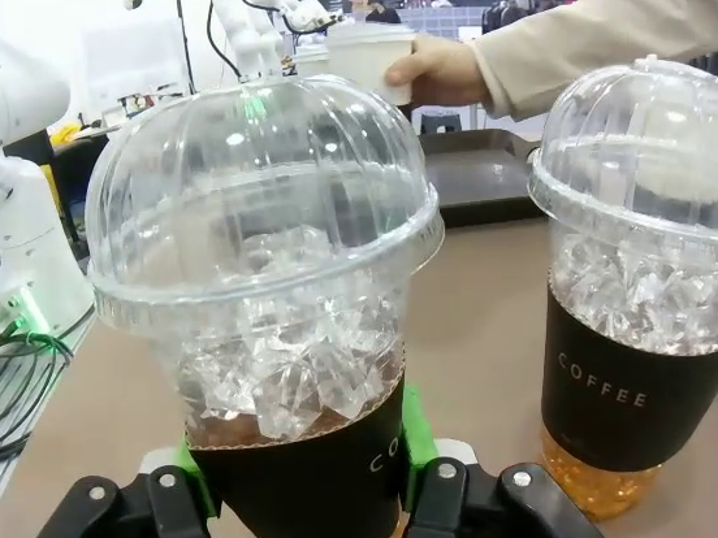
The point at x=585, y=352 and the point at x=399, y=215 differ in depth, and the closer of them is the point at x=399, y=215.
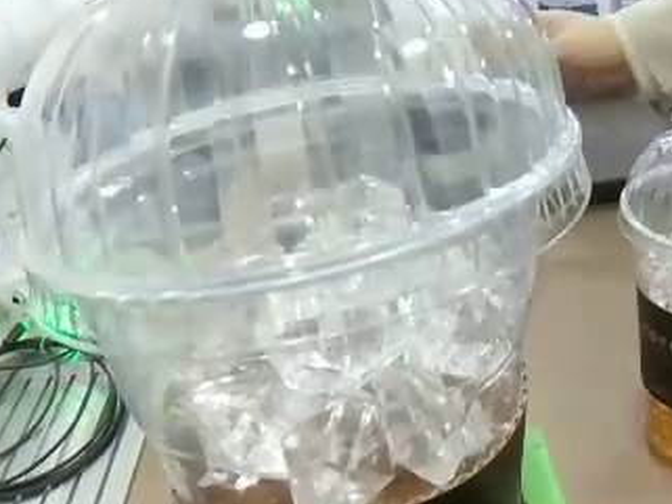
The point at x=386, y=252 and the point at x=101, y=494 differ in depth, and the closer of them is the point at x=386, y=252.
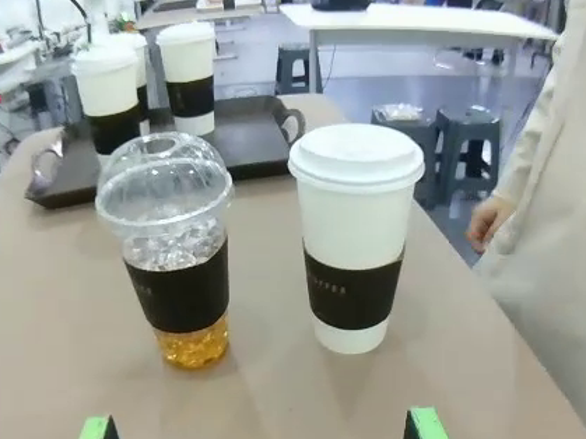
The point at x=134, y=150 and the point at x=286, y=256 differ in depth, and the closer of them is the point at x=134, y=150.
